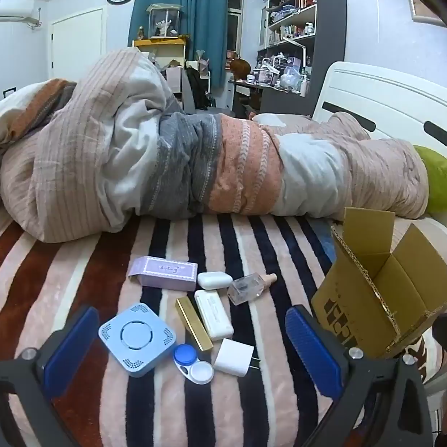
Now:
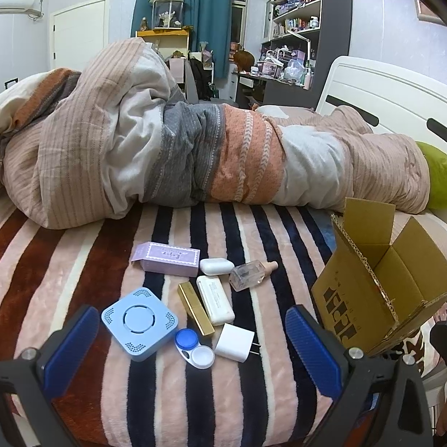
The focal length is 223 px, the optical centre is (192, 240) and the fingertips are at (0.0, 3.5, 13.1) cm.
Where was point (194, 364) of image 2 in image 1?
[193, 380]
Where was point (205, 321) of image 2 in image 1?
[204, 336]
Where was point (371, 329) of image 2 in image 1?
[373, 341]
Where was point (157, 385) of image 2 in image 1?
[155, 401]
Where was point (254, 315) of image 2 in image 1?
[254, 329]
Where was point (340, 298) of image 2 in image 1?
[340, 310]
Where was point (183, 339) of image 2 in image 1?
[182, 355]
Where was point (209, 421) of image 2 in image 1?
[209, 436]
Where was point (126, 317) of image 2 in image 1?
[123, 333]
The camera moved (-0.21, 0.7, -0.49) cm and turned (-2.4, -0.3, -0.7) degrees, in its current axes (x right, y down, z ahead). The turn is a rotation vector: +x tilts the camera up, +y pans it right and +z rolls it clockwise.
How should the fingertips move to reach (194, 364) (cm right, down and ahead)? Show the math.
Same point in image 1: (193, 380)
Lens distortion: too large to triangulate
Depth ~ 24.7 cm
Right of the camera ~ 0.2 cm
Down from the camera ~ 15.5 cm
Offset = (right, down, depth) - fingertips = (0.2, 15.5, 24.7) - (0.0, 3.5, 13.1) = (0.2, 12.0, 11.6) cm
Between the fingers? no
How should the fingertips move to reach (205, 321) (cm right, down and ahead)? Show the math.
Same point in image 1: (204, 336)
Lens distortion: small
Without the rotation = (204, 336) rotated by (2.4, 0.3, 0.7) degrees = (204, 325)
Parallax in y = 325 - 321 = 4 px, too small to triangulate
Depth ~ 28.8 cm
Right of the camera ~ 1.8 cm
Down from the camera ~ 11.0 cm
Offset = (right, down, depth) - fingertips = (1.8, 11.0, 28.8) - (0.0, 3.5, 13.1) = (1.8, 7.5, 15.7) cm
Between the fingers? no
